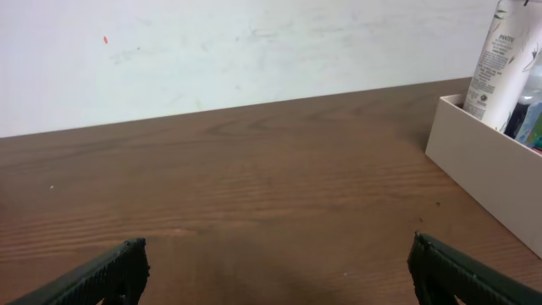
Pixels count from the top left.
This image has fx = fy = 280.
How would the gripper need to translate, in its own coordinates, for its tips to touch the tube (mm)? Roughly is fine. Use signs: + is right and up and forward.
(+245, +48, +228)
